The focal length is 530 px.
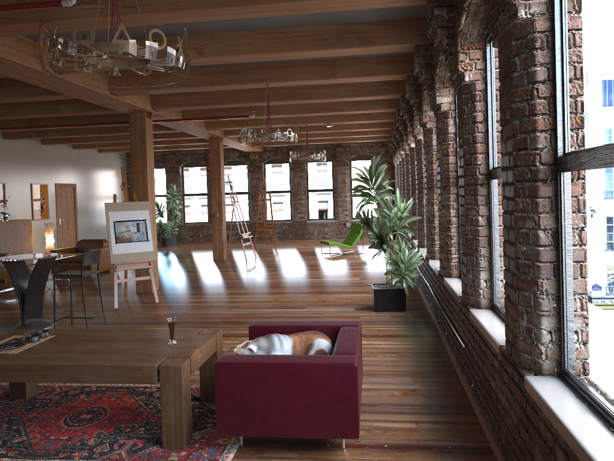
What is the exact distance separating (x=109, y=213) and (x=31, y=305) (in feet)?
6.08

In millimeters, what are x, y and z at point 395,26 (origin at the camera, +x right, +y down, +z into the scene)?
(928, -1878, 5572)

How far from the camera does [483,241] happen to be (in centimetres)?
398

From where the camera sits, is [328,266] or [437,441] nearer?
[437,441]

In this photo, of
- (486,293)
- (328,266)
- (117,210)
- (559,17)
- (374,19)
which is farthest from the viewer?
(328,266)

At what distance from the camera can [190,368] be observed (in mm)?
3492

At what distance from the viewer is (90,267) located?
1127 centimetres

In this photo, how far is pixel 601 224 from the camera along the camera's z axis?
6.75 ft

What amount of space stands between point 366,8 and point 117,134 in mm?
9253

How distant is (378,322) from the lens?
6.52m

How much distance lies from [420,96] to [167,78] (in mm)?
4402

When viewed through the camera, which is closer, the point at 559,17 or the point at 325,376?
the point at 559,17

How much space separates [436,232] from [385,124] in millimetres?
6390

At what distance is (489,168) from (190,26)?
3.43 meters

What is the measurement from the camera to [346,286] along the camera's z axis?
9.05m

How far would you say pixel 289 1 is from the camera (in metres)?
4.23

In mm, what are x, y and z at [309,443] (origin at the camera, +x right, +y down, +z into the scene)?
(13, 1521, 3398)

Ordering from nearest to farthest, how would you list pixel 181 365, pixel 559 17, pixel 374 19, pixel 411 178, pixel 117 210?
pixel 559 17
pixel 181 365
pixel 374 19
pixel 117 210
pixel 411 178

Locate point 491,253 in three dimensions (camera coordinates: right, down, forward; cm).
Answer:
(137, 35, 394)

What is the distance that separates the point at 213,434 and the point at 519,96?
2.80m

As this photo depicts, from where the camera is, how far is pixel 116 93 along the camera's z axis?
25.0ft

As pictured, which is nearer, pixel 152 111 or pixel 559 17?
pixel 559 17

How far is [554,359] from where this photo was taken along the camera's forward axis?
8.33 feet
